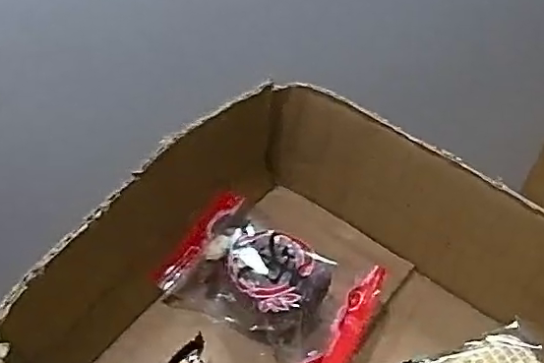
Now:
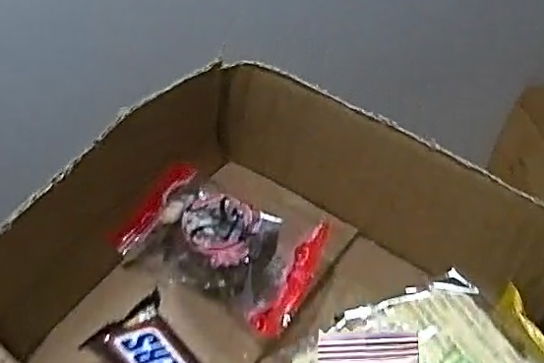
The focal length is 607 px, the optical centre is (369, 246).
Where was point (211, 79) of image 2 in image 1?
[262, 102]
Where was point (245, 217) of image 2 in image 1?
[296, 258]
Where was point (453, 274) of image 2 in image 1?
[513, 327]
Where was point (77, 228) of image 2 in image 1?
[114, 266]
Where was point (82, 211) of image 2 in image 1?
[119, 249]
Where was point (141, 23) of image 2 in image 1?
[184, 18]
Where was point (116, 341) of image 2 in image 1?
out of view
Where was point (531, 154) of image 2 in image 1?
out of view
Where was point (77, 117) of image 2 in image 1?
[116, 112]
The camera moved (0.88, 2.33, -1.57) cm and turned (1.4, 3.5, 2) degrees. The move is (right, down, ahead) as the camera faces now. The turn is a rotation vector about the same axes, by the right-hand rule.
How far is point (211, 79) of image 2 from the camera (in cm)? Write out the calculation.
Match in image 1: (262, 102)
Lens distortion: too large to triangulate
Depth ≈ 26.2 cm
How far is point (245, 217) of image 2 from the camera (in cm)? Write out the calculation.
Match in image 1: (296, 258)
Lens distortion: small
Corrected for the turn = (296, 258) rotated by (-1.4, -3.5, -2) degrees = (259, 276)
Parallax in y = 276 − 217 = 59 px
Pixels from centre = 276 − 246 = 30 px
Depth = (focal length × move down − pixels from centre × move ahead) / parallax = (607 × 2.33 − 30 × (-1.57)) / 59 = (1414.31 − (-47.1)) / 59 = 1461.41 / 59 = 24.8 cm
